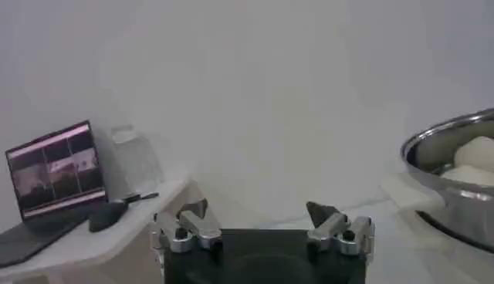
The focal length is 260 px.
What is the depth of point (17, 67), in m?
0.805
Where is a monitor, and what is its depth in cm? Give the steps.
Position in the image: (54, 163)
Edges: (47, 135), (64, 208)
Size in the image = sqrt((64 - 47)**2 + (208 - 135)**2) = 75 px
Actual size ~ 24.1 cm
Distance = focal length * actual size / size in the image = 260 * 24.1 / 75 = 83.5 cm
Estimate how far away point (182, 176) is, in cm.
77.5
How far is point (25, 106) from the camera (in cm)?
83.2
